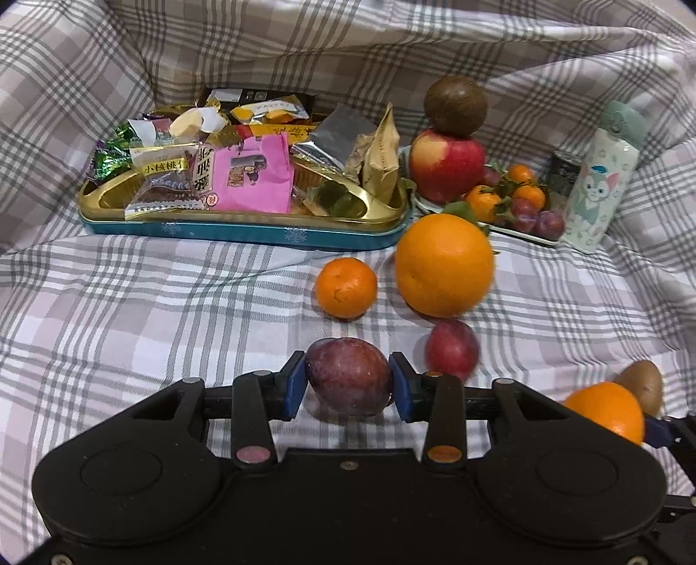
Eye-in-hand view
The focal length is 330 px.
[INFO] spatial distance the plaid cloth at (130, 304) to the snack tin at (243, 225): 0.102 m
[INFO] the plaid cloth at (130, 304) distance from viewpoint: 0.189 m
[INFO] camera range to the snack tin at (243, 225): 0.226 m
